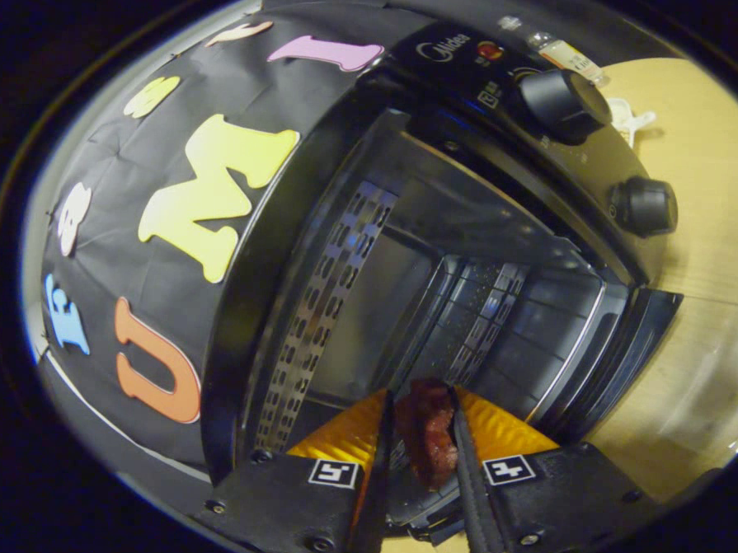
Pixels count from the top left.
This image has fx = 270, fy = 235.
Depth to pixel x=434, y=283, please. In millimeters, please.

about 280 millimeters

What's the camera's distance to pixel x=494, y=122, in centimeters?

about 6.1 centimeters

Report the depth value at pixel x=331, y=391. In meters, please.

about 0.301 meters

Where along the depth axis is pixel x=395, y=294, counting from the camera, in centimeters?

about 30.0 centimeters

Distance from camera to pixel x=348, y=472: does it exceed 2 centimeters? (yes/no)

yes

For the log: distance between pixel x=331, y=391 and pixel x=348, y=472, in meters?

about 0.266 meters

